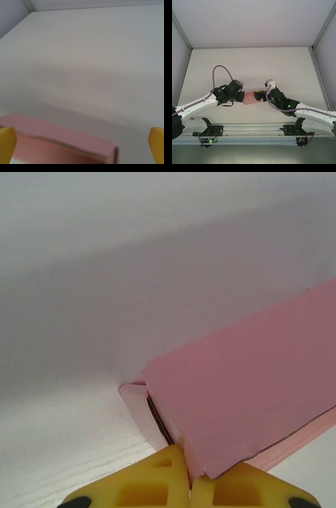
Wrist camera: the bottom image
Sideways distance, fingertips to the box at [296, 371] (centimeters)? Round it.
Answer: 3 centimeters to the right
